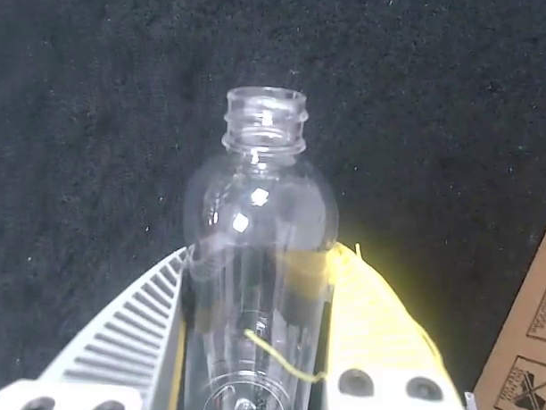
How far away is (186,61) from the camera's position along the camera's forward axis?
18.3 cm

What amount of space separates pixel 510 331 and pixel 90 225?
182 millimetres

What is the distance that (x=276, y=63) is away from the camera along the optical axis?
0.19 metres

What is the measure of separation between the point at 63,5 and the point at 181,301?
0.508 ft

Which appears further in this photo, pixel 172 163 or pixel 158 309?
pixel 172 163

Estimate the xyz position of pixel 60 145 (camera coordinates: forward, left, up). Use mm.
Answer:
(171, 91, 26)

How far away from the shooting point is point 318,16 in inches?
7.65

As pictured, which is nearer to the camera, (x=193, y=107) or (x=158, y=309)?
(x=158, y=309)

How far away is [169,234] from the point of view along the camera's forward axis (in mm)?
171

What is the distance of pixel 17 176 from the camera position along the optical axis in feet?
0.55

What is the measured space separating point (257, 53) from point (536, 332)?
16.4cm

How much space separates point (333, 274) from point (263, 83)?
107 mm

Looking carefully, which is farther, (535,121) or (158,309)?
(535,121)

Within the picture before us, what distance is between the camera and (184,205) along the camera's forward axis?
0.17 metres

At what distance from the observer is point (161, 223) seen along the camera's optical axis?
172 millimetres

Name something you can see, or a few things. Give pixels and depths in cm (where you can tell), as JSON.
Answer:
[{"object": "clear open-necked bottle", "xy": [255, 207]}, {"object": "cardboard box", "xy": [523, 350], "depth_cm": 16.3}]

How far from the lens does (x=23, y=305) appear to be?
0.527 ft

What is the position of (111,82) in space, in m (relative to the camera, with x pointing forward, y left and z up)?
(0.178, 0.072, 0.054)
